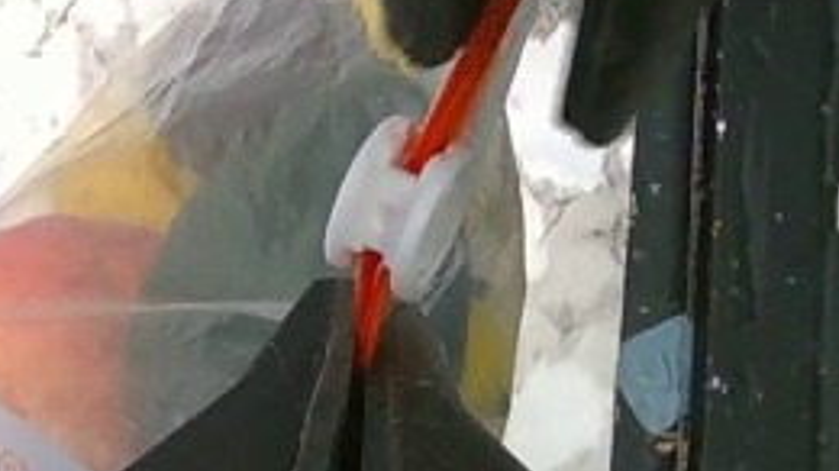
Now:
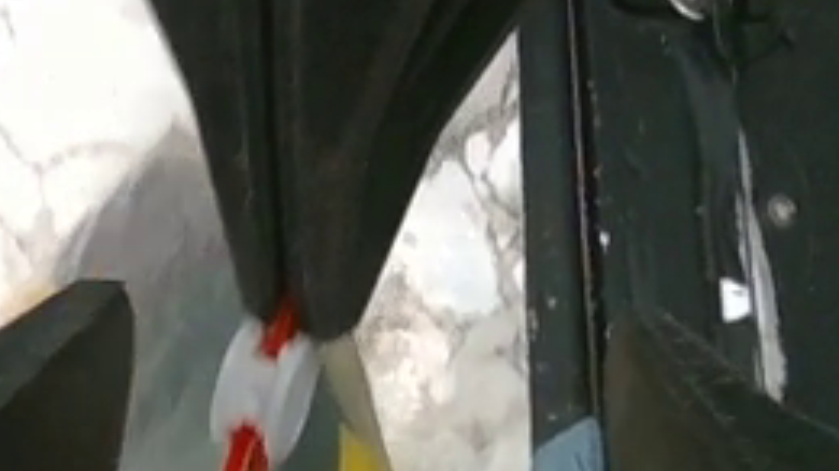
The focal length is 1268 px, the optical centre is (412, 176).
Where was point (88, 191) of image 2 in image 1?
[176, 7]
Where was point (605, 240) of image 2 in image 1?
[721, 128]
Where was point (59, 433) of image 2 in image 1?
on the gripper
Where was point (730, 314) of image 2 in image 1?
out of view
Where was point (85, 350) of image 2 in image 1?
on the gripper
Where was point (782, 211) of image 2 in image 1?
out of view
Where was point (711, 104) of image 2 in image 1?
out of view
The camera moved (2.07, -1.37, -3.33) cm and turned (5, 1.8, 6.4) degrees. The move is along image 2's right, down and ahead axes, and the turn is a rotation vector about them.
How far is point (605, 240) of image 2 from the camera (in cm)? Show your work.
Same point in image 1: (721, 128)
Lens distortion: small
Corrected for the turn = (721, 128) rotated by (-5, -1.8, -6.4) degrees = (678, 207)
Disparity in x = 678 - 605 = 73 px
Pixels from centre = 678 - 412 = 266 px
Depth = (focal length × move right - pixels from centre × move ahead) / disparity = (1268 × 2.07 - 266 × (-3.33)) / 73 = (2624.76 - (-885.78)) / 73 = 3510.54 / 73 = 48.1 cm
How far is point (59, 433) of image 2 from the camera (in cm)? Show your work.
Same point in image 1: it moves with the camera, so can't triangulate
Depth ≈ 12.4 cm
